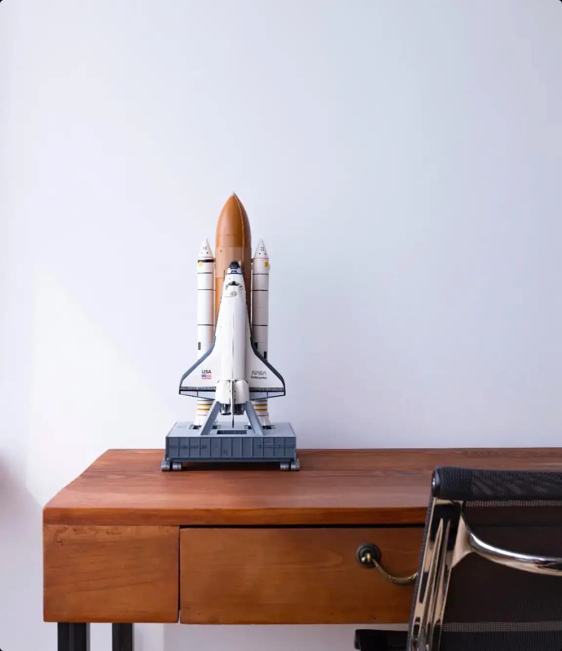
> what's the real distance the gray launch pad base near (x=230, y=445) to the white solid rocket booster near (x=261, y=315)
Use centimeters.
23.5 centimeters
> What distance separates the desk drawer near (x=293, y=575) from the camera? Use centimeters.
123.2 centimeters
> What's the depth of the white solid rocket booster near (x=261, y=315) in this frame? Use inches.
59.4 inches
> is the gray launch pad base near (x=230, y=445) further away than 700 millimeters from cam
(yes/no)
yes
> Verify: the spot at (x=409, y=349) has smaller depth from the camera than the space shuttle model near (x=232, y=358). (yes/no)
no
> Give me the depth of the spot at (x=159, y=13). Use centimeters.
167.1 centimeters
